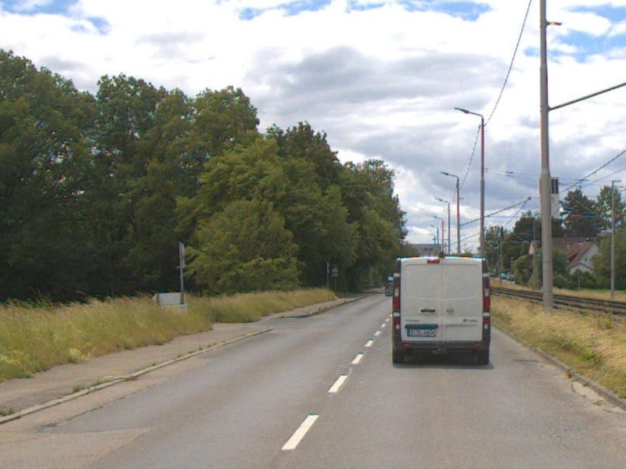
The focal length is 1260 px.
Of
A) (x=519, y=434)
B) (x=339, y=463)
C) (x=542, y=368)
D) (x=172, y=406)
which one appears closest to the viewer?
(x=339, y=463)

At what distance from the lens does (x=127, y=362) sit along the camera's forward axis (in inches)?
1043

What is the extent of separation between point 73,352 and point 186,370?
3086 millimetres

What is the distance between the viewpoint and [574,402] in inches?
639

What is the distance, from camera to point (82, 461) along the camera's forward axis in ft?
38.6

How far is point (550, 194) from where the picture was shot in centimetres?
2921

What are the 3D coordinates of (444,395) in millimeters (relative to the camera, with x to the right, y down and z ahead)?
(1792, 2100, 17085)

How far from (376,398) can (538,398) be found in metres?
2.23

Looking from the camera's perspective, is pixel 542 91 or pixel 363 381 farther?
pixel 542 91

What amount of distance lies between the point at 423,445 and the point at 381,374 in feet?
30.5

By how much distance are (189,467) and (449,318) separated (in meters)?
12.0

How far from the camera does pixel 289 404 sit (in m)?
16.4

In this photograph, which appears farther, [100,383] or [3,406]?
[100,383]

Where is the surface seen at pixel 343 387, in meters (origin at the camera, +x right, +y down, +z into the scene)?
(0.46, 2.15, 18.69)

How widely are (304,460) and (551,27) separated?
20.2 meters

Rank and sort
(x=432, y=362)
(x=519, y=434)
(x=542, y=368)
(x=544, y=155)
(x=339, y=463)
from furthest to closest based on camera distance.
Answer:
(x=544, y=155)
(x=432, y=362)
(x=542, y=368)
(x=519, y=434)
(x=339, y=463)

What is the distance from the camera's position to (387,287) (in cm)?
2651

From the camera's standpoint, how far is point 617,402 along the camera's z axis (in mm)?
15962

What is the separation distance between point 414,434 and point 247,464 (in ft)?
8.11

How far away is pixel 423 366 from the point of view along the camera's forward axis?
23119mm

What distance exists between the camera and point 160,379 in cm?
2186

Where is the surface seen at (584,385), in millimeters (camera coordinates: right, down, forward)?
(4128, 2203, 18955)

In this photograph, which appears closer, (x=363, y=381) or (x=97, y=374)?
(x=363, y=381)
